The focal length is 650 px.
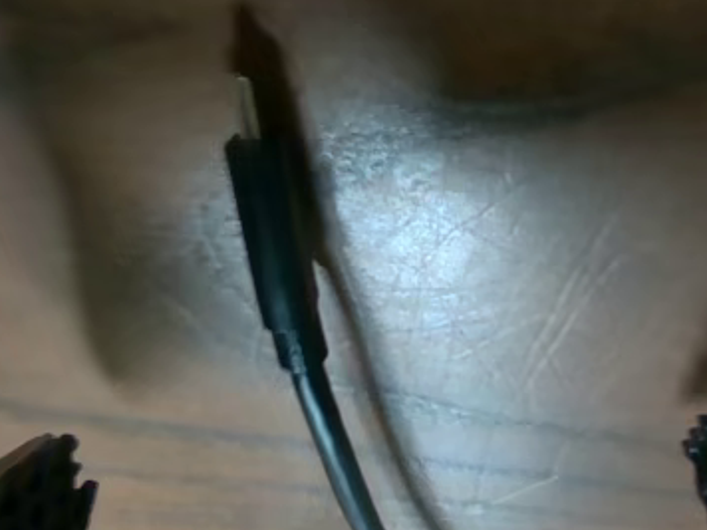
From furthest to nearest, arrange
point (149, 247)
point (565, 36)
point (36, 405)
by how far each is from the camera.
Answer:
point (36, 405) > point (149, 247) > point (565, 36)

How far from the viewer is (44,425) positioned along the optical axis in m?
0.12

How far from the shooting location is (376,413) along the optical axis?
10.9 centimetres

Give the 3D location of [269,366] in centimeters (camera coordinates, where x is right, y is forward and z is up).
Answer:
(-1.3, 10.4, -1.6)

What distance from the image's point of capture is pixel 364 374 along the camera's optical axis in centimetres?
10.4

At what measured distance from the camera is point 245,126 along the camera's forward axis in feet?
0.24

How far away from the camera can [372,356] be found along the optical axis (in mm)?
101

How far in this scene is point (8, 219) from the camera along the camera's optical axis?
0.09 meters

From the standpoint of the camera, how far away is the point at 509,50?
7.0 cm

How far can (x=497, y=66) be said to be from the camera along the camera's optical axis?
7.1cm

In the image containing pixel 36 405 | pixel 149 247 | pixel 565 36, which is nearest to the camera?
pixel 565 36

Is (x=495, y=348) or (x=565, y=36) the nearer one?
(x=565, y=36)

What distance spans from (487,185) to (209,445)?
7.2 centimetres

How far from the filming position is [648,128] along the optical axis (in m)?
0.07

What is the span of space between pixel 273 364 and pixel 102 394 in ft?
0.10

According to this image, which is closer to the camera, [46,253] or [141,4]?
[141,4]

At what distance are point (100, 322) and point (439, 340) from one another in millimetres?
53

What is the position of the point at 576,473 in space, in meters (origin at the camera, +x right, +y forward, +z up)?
(0.040, 0.116, -0.037)

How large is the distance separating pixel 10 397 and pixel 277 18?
0.09m

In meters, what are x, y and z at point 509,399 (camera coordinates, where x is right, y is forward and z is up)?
(0.025, 0.105, -0.022)

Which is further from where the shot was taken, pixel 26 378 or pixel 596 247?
pixel 26 378

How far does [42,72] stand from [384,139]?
0.04 m
